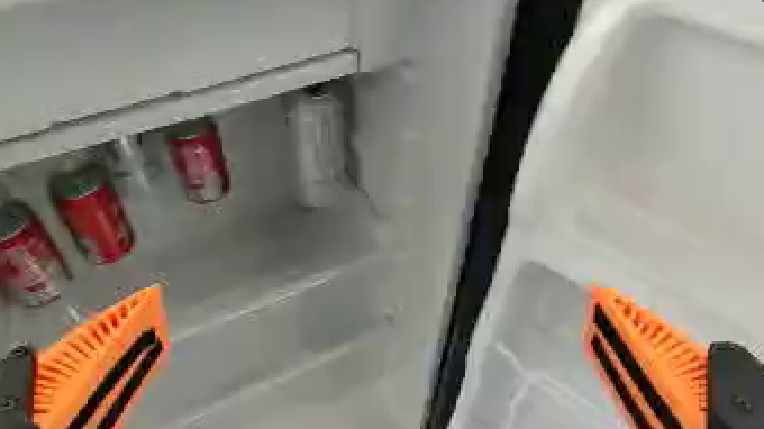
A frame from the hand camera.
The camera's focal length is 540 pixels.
**Question:** Poking the red can at pixel x=86, y=201 so it moves away from the image's vertical centre line: right or left side?
(1) right (2) left
**Answer:** 1

**Question:** If a curtain were drawn across the photo starting from the right edge, would the pale patterned can at pixel x=16, y=252 be hidden before the centre is?
(1) no (2) yes
**Answer:** 1

